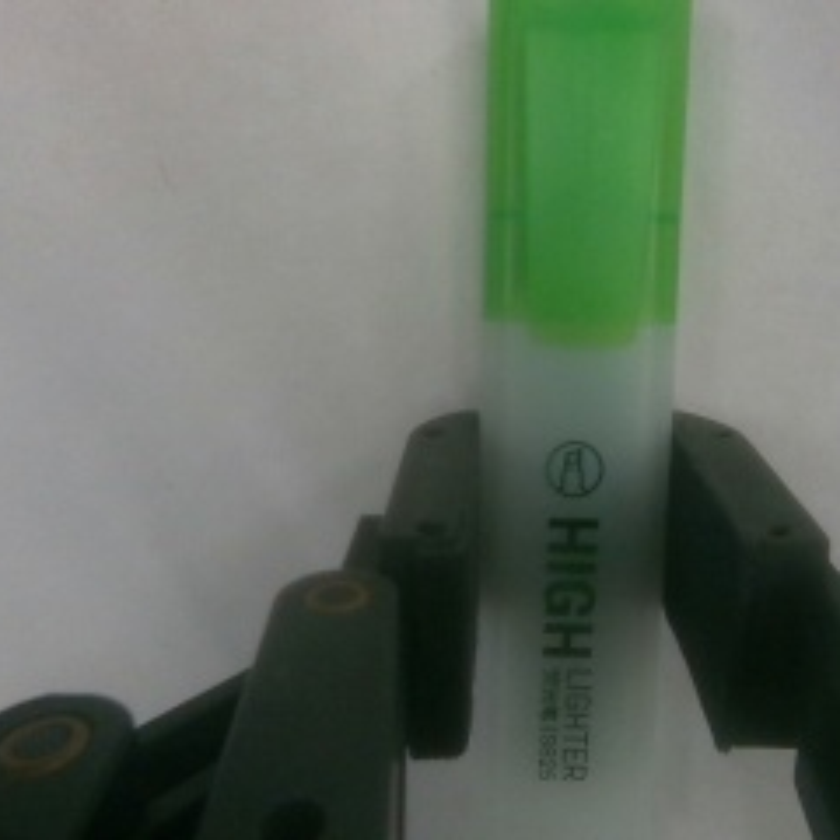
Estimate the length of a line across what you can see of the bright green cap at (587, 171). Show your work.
True size ≈ 2.0 cm
Endpoints: (487, 169), (680, 174)
Apparent size = √((680 − 487)² + (174 − 169)²) = 193 px
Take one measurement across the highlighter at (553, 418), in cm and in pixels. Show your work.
True size ≈ 2.1 cm
Endpoints: (480, 417), (669, 421)
Apparent size = √((669 − 480)² + (421 − 417)²) = 189 px
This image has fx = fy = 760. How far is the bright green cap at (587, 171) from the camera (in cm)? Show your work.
Depth = focal length × true size ÷ apparent size = 760 × 2.0 ÷ 193 = 7.9 cm
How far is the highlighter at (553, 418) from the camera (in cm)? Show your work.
Depth = focal length × true size ÷ apparent size = 760 × 2.1 ÷ 189 = 8.4 cm
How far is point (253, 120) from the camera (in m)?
0.10
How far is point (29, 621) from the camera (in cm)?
11.9
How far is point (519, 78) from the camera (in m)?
0.08
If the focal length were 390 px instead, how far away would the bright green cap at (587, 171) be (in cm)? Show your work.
Depth = focal length × true size ÷ apparent size = 390 × 2.0 ÷ 193 = 4.0 cm
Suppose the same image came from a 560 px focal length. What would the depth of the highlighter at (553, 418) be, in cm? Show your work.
Depth = focal length × true size ÷ apparent size = 560 × 2.1 ÷ 189 = 6.2 cm
